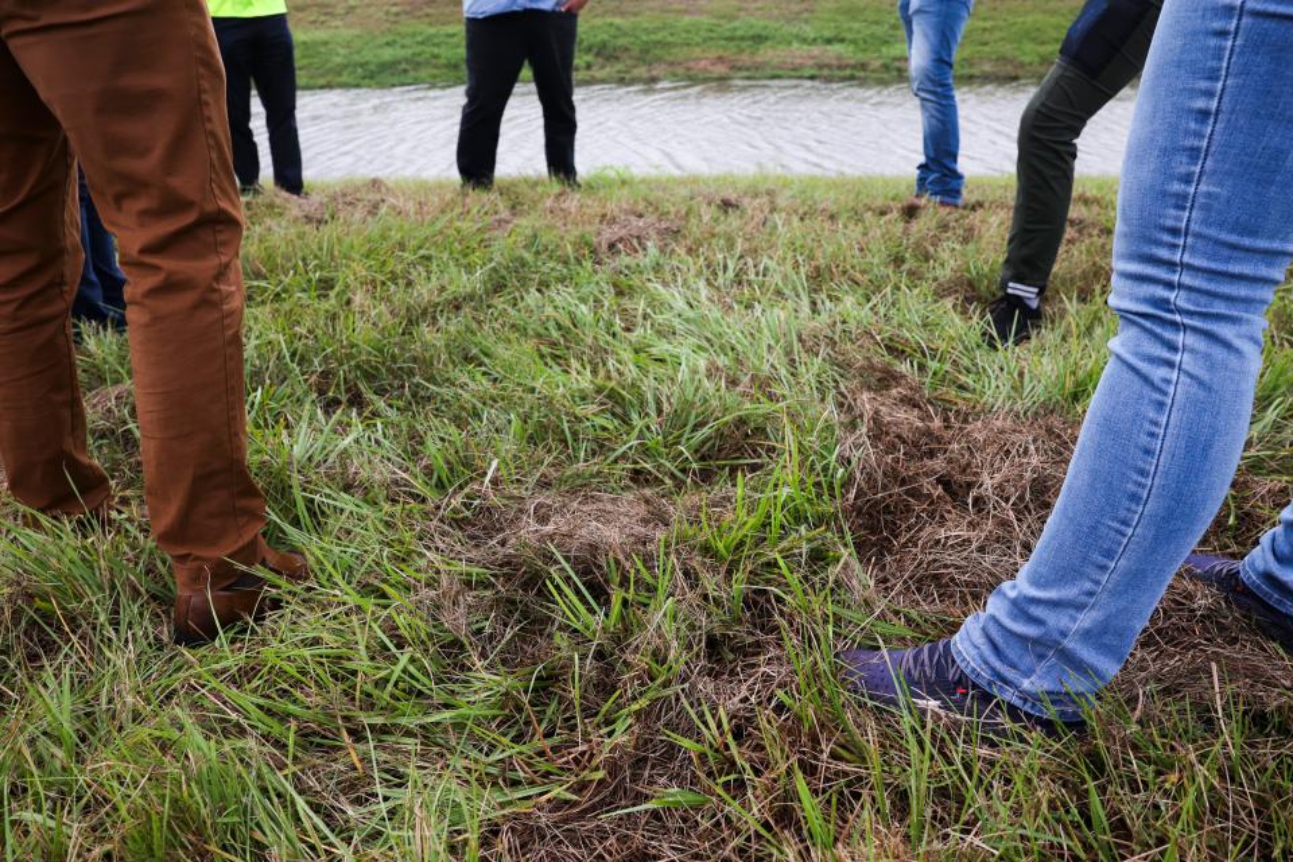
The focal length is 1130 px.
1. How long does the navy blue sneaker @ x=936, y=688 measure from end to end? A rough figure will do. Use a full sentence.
At full length, the navy blue sneaker @ x=936, y=688 measures close to 0.3m.
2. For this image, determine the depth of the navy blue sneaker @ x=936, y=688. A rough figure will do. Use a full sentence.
The navy blue sneaker @ x=936, y=688 sits 1.2m from the camera.
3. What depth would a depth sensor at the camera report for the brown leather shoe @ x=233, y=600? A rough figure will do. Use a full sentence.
The brown leather shoe @ x=233, y=600 is at a depth of 1.4m.
